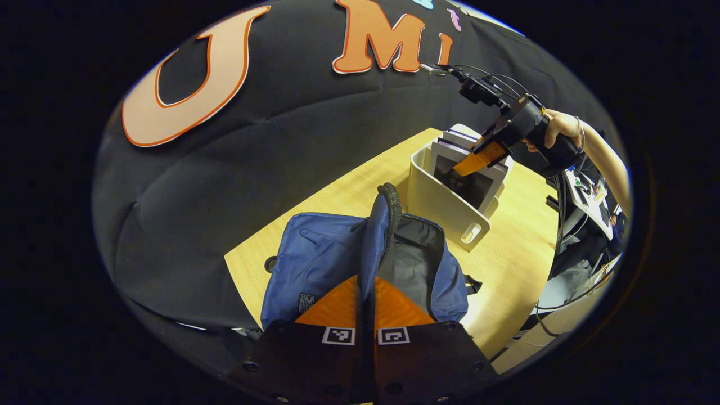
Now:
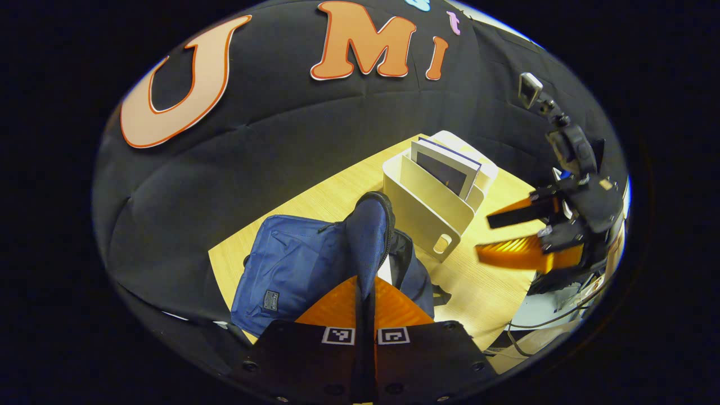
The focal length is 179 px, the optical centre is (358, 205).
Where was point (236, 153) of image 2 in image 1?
[255, 149]
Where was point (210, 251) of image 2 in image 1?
[226, 255]
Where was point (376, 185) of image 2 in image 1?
[395, 179]
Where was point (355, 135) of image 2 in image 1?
[373, 130]
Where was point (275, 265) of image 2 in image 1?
[307, 266]
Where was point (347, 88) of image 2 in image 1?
[366, 82]
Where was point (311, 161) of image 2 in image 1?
[331, 156]
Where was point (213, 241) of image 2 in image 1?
[229, 245]
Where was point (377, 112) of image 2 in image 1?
[393, 107]
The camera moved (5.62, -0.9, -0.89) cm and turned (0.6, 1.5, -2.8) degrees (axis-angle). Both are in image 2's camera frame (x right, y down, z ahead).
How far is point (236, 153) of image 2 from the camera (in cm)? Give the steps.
Match in image 1: (255, 149)
Lens distortion: too large to triangulate
Depth by eye ≈ 32.2 cm
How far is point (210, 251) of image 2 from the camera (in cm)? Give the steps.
Match in image 1: (226, 255)
Lens distortion: too large to triangulate
Depth by eye ≈ 42.3 cm
